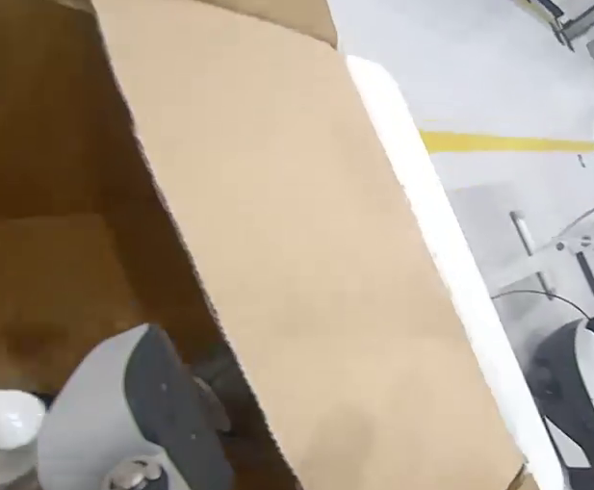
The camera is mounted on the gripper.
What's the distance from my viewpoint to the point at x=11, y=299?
~26 centimeters
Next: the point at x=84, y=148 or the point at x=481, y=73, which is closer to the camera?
the point at x=84, y=148
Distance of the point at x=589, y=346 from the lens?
~153 centimeters
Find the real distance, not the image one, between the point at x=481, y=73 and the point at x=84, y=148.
~292 centimeters
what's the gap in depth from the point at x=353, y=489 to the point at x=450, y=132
~205 centimeters
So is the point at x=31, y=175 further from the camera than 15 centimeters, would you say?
yep
